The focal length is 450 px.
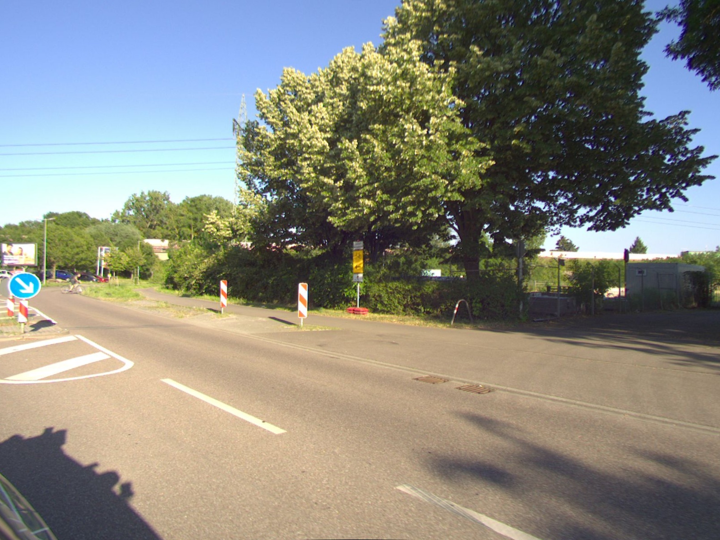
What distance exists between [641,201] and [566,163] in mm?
2760

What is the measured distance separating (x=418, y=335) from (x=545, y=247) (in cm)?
740

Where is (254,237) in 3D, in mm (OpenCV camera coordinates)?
(-5283, -1590, 22427)

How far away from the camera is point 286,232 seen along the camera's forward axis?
80.6ft

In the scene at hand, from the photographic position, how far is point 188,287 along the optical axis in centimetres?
3541

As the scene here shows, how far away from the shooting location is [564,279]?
64.4ft

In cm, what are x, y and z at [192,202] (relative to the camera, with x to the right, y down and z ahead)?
(-2619, -1019, 7002)

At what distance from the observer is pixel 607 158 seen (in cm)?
1524

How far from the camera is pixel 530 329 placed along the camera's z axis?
42.9 feet

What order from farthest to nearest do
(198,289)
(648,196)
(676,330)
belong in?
(198,289) → (648,196) → (676,330)

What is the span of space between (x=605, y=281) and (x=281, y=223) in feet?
49.0

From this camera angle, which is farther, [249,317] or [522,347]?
[249,317]

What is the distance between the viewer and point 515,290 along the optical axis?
14.6 m

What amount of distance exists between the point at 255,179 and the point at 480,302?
14242 mm

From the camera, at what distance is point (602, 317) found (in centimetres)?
1761

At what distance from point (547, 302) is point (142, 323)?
15.0m

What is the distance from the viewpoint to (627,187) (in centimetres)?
1605

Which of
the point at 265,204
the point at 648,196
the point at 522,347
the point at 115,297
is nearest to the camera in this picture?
the point at 522,347

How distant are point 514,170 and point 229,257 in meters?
18.1

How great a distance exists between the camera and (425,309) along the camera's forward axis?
55.2ft

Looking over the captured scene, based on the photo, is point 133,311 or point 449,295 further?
point 133,311

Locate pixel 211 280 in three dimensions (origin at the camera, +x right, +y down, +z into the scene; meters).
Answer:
(-9.81, 0.65, 29.61)

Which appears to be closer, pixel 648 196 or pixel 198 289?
pixel 648 196
